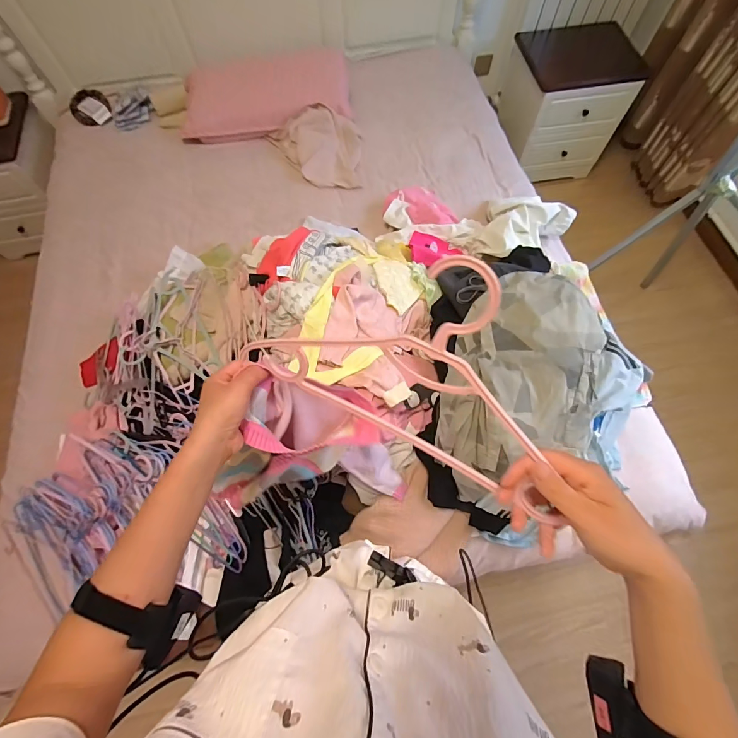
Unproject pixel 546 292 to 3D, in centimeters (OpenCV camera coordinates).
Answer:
(37.1, -16.0, 77.2)

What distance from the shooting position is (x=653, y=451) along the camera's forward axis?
0.930 metres

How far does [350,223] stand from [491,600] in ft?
4.496

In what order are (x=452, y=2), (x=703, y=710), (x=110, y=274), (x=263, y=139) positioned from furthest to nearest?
(x=452, y=2)
(x=263, y=139)
(x=110, y=274)
(x=703, y=710)

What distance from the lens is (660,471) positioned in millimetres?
918

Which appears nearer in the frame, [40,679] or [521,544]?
[40,679]

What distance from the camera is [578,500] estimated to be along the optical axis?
308mm

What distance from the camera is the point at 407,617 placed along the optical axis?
0.362 metres

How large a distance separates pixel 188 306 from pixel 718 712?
1.076 meters

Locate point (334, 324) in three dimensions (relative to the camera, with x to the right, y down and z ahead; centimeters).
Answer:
(-7.1, -9.2, 76.2)

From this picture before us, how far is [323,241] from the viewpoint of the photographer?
35.07 inches

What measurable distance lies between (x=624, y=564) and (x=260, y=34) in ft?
6.617

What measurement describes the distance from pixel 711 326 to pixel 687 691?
1.832 m

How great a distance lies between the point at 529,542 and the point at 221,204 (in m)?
1.398

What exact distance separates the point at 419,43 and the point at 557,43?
2.053ft

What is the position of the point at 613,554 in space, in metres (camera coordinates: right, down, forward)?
(0.200, 0.151, 0.302)

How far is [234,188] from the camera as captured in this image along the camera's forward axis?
130.3 cm

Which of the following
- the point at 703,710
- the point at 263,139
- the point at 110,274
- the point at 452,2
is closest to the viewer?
the point at 703,710

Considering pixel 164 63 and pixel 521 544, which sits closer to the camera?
pixel 521 544

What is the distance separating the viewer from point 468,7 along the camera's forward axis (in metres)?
1.534

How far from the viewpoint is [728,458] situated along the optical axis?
4.888ft

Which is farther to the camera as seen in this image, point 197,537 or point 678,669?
point 197,537

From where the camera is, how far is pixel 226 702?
26.1cm
